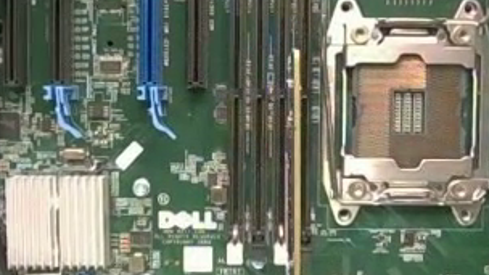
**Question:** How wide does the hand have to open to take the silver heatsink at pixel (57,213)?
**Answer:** 4.6 centimetres.

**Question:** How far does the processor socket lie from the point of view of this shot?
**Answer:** 28.7 centimetres.

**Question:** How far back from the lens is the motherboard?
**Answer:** 28.7 centimetres.

